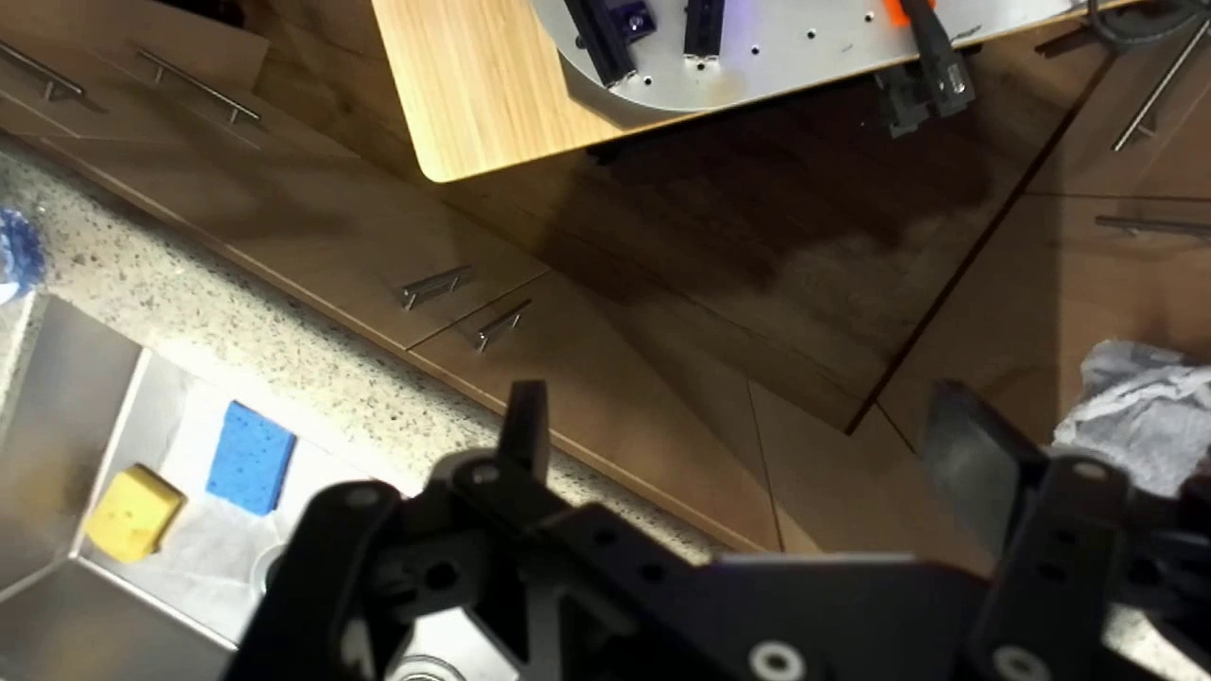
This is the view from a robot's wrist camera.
**Question:** Report the depth value at the blue sponge located at [250, 458]. Answer in centimeters. Answer in a sentence.
**Answer:** It's roughly 74 centimeters from the lens.

**Question:** How far into the scene is the steel sink located at [66, 417], counting from the camera? Answer in centimeters. Tell me briefly.
**Answer:** About 68 centimeters from the camera.

**Question:** Let me know whether the yellow sponge located at [133, 512] exceeds 3.4 centimeters in width. Yes or no?
**Answer:** yes

